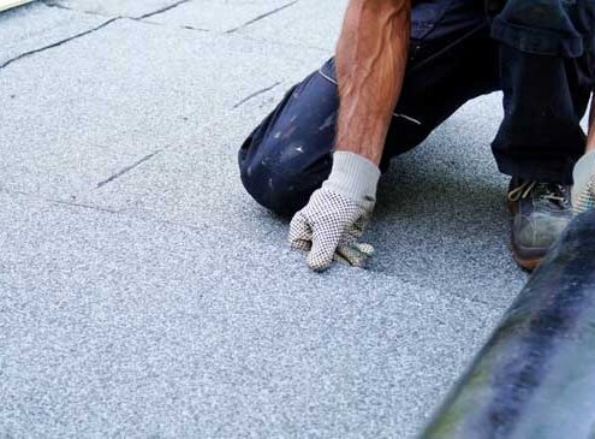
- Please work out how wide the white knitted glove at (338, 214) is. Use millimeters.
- 91 millimeters.
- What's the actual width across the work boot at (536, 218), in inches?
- 3.6 inches.
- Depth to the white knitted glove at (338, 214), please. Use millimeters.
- 2200 millimeters.
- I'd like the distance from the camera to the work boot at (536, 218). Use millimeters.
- 2303 millimeters.
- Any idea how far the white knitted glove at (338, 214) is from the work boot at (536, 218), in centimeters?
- 32.1 centimeters.
